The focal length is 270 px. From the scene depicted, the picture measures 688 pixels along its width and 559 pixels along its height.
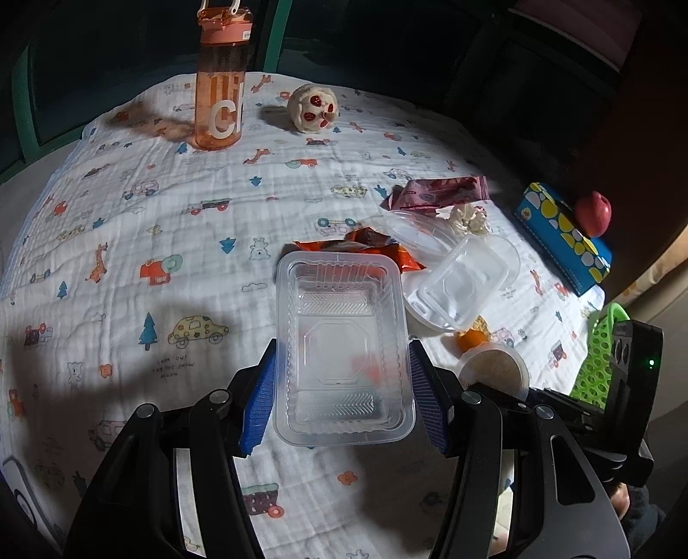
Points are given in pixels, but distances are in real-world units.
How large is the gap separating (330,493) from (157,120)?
591mm

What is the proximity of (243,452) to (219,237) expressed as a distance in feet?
0.715

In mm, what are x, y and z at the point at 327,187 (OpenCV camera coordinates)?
(-24, -114, 320)

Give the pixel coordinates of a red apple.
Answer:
(593,213)

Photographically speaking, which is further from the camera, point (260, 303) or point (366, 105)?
point (366, 105)

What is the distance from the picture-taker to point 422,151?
0.479m

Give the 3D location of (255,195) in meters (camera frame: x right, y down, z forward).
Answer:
(-0.103, -0.094, 0.280)

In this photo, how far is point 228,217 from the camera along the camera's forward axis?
252 mm

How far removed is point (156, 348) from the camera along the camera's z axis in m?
0.161

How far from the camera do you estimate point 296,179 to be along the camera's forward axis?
1.033 feet

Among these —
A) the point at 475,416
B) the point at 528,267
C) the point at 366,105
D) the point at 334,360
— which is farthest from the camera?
the point at 366,105

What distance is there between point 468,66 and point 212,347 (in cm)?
96.7

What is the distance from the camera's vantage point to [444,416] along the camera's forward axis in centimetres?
6.7

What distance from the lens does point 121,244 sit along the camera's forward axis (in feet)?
0.644

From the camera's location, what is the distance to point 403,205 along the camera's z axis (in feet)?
1.051

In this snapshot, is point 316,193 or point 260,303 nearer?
point 260,303

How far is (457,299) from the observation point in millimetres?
235

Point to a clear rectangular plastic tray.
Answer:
(342, 344)

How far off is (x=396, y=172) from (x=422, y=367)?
36.2 centimetres
